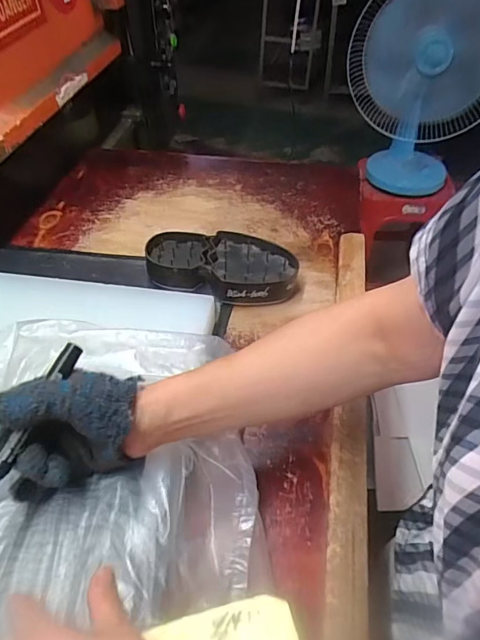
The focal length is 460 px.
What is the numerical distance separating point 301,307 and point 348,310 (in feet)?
0.74

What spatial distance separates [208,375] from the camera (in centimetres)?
36.1

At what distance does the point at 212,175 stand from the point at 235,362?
0.56m

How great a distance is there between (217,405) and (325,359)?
0.09m

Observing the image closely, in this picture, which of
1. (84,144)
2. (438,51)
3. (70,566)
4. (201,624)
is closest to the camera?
(201,624)

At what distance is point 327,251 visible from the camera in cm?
67.4

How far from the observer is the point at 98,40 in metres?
0.90

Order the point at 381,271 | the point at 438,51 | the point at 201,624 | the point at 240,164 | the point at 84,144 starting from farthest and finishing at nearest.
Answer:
the point at 381,271, the point at 438,51, the point at 84,144, the point at 240,164, the point at 201,624

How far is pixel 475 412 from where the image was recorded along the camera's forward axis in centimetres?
23.0

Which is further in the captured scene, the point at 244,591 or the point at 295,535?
the point at 295,535

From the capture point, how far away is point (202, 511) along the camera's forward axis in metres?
0.39

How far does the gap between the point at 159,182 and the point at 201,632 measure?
27.14 inches

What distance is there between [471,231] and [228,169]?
654mm

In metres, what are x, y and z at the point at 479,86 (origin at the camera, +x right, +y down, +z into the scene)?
(0.717, -0.701, 1.376)

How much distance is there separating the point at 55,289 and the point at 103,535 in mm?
302

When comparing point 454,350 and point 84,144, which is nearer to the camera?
point 454,350

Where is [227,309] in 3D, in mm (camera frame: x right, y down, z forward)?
(-16, -14, 591)

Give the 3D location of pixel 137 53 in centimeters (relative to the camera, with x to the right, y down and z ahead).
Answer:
(-23.0, -59.9, 102.9)

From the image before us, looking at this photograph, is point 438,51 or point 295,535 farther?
point 438,51

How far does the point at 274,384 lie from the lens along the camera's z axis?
0.36 meters

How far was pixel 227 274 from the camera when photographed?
57.7cm

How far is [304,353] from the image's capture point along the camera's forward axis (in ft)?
1.19

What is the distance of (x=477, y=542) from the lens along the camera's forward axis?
22.4 centimetres
